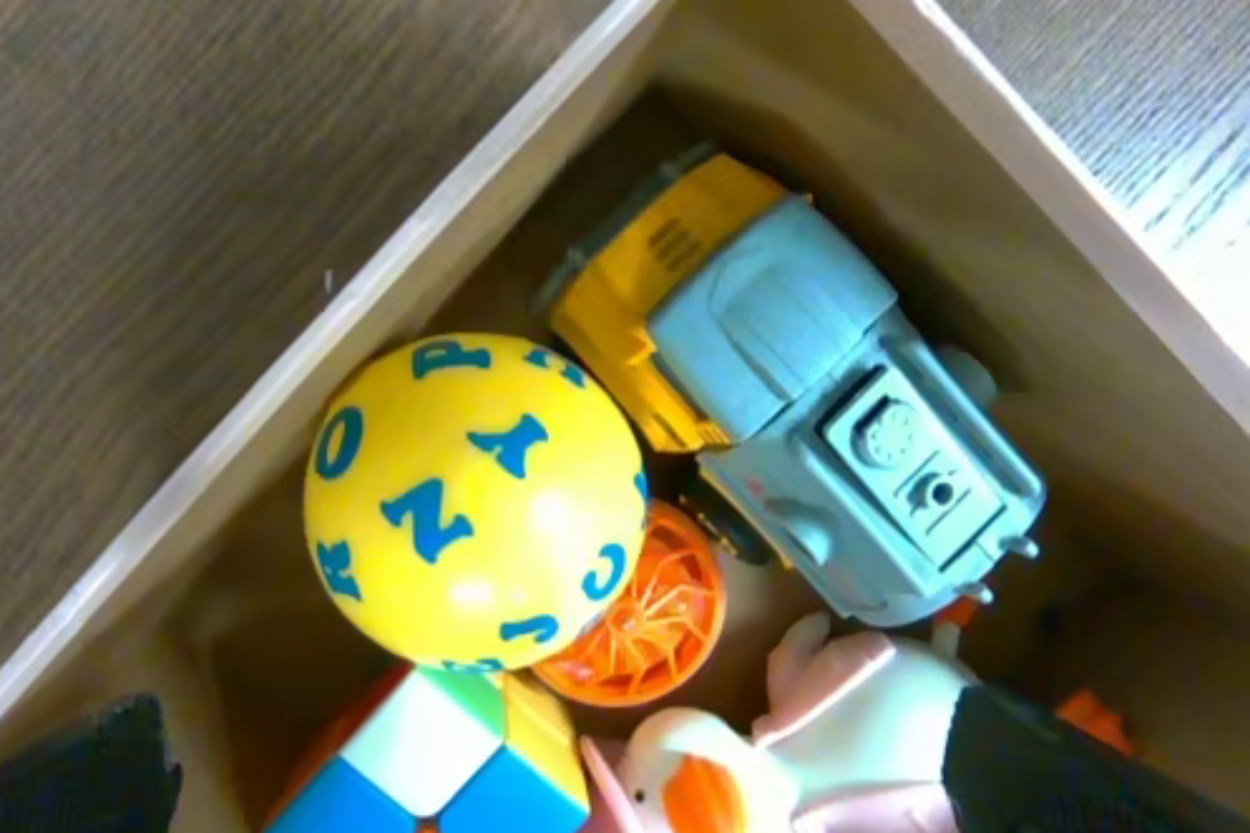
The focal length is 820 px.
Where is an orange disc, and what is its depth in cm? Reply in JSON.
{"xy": [642, 653], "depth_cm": 19.3}
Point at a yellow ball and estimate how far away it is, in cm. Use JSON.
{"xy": [474, 484], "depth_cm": 13.1}
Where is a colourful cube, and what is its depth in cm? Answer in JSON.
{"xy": [456, 743], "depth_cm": 16.7}
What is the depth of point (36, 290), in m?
0.20
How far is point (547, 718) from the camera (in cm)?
19.5
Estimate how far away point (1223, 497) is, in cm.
14.7
